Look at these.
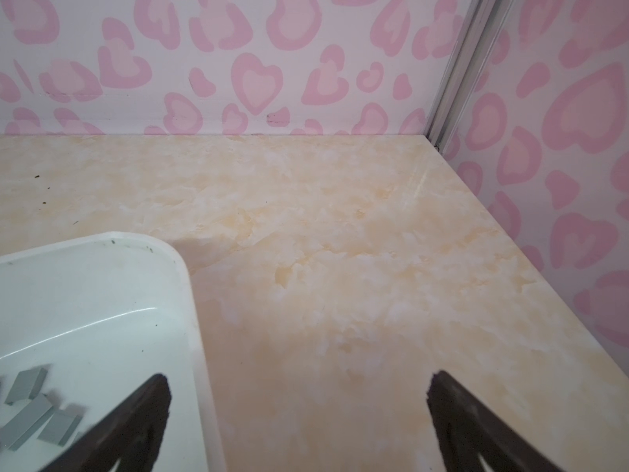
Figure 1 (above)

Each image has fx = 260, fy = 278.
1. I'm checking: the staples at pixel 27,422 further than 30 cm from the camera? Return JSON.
{"estimate": false}
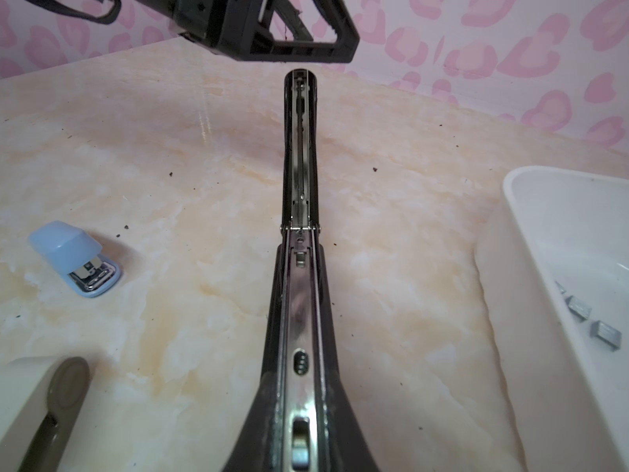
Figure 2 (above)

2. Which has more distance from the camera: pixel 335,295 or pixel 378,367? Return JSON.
{"estimate": "pixel 335,295"}
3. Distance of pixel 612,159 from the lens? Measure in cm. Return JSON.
{"estimate_cm": 37.9}
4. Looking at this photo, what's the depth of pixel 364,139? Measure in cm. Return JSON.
{"estimate_cm": 35.1}
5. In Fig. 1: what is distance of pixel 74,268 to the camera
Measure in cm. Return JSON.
{"estimate_cm": 15.3}
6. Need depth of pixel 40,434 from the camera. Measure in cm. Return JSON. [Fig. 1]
{"estimate_cm": 13.8}
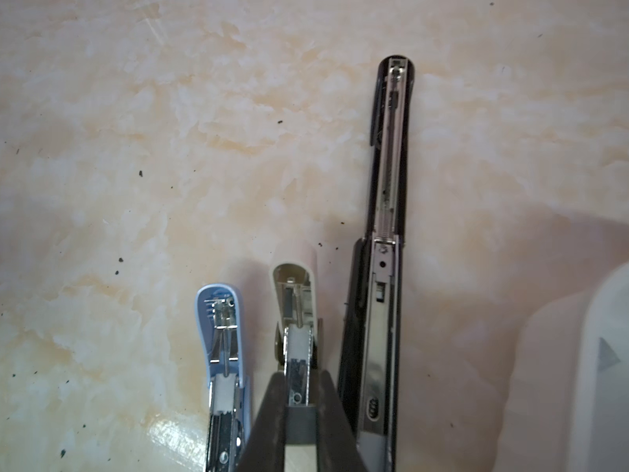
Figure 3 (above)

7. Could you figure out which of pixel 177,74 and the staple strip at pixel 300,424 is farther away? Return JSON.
{"estimate": "pixel 177,74"}
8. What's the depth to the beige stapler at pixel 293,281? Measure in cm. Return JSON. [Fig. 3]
{"estimate_cm": 12.7}
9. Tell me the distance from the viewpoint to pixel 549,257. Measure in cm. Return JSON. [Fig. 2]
{"estimate_cm": 24.6}
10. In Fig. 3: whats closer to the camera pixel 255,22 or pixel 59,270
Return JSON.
{"estimate": "pixel 59,270"}
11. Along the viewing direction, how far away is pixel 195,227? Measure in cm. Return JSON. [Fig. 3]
{"estimate_cm": 20.7}
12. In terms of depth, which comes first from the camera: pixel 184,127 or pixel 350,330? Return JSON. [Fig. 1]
{"estimate": "pixel 350,330"}
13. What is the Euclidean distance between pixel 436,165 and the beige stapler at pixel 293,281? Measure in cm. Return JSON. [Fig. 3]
{"estimate_cm": 14.9}
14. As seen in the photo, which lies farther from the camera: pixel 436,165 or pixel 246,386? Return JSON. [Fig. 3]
{"estimate": "pixel 436,165"}
